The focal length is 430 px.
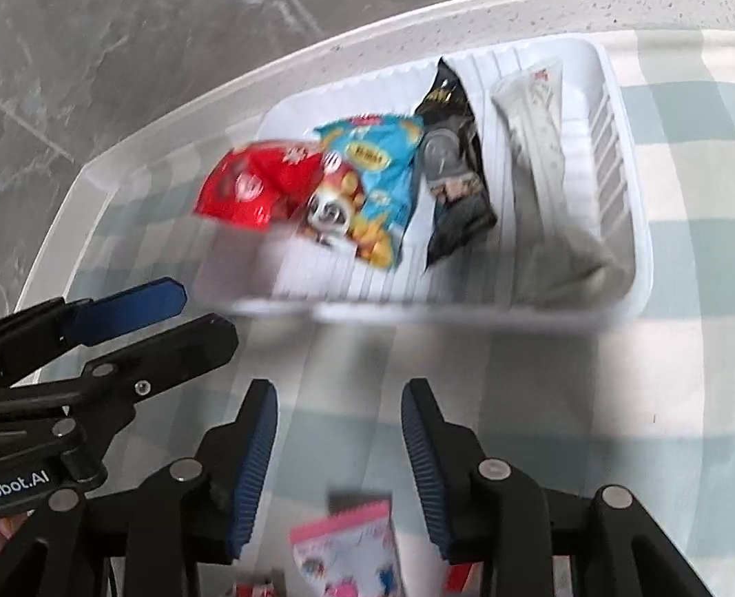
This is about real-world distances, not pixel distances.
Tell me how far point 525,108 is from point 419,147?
2.36 inches

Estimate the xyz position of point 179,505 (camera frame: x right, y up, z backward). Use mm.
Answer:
(-34, -38, -66)

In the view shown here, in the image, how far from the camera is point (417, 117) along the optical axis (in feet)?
0.70

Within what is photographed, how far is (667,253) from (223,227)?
290mm

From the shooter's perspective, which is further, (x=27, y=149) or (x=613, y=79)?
(x=27, y=149)

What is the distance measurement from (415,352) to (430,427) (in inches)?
4.21

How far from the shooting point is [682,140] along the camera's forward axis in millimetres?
172

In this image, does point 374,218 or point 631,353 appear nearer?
point 631,353

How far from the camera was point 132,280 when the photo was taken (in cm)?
36.7

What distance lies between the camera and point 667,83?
18.5 cm

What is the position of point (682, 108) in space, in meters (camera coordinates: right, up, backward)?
(0.187, 0.106, -0.177)

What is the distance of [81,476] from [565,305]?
0.18m

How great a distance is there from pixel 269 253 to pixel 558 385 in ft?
0.67

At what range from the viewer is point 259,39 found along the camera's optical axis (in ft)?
0.93

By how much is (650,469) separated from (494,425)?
0.237 ft

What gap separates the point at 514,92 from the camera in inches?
7.69

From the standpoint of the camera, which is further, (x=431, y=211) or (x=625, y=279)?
(x=431, y=211)

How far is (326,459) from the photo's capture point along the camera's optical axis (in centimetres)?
20.2

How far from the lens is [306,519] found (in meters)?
0.19

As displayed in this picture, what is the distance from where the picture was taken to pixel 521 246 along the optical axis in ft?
0.60

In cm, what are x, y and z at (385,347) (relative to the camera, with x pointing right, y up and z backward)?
(0.9, -2.5, -21.3)

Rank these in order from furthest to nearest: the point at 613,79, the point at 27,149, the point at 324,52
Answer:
the point at 27,149
the point at 324,52
the point at 613,79

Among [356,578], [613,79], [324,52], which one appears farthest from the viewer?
[324,52]
